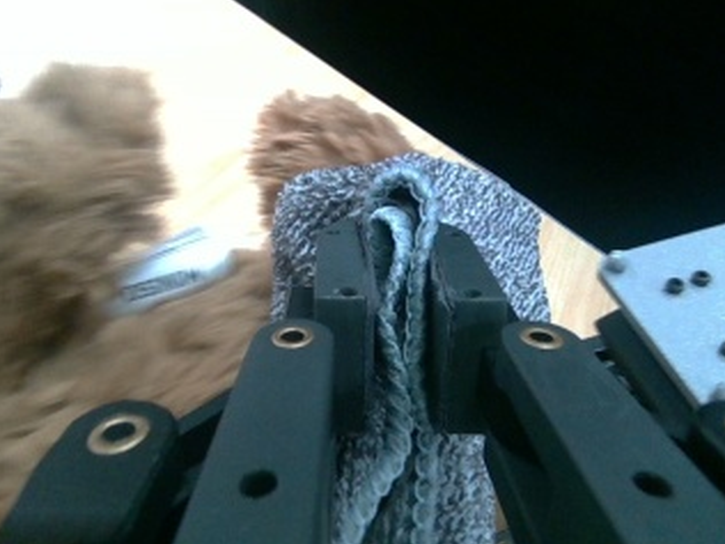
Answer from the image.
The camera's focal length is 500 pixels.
The surface at (x=542, y=522) — depth? A rough figure will do. Don't use digits.
Six centimetres.
From where the camera stands, is the surface at (x=554, y=363) or the surface at (x=336, y=267) closer?
The surface at (x=554, y=363).
i need the depth for the surface at (x=634, y=499)
A rough figure will do. Don't use digits.
Five centimetres.
How much distance separates the camera from the surface at (x=487, y=285)? A rough figure will do. Don't use digits.
Nine centimetres.
